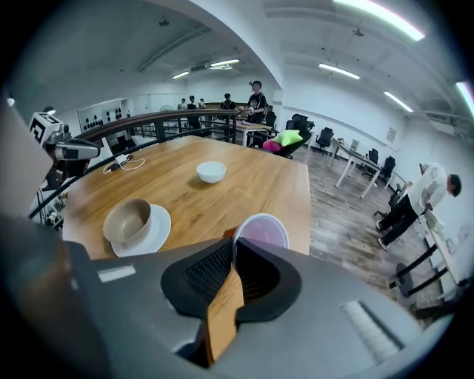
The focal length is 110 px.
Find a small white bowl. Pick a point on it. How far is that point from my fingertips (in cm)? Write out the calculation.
Where the fingertips would meet: pixel (229, 237), depth ≈ 10.7 cm
Small white bowl: pixel (209, 172), depth ≈ 40.5 cm
Forward = object depth − fingertip depth = 40.5 − 10.7 = 29.8 cm
Right of the fingertips ≈ -9.1 cm
Down from the fingertips ≈ -10.2 cm
Straight-line distance = √(forward² + right² + down²) = √(29.8² + (-9.1)² + (-10.2)²) = 32.8 cm
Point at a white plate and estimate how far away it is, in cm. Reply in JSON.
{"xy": [160, 226], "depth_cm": 21.8}
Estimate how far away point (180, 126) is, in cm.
238.9
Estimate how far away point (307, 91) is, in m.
3.123
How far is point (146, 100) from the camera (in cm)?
375.3
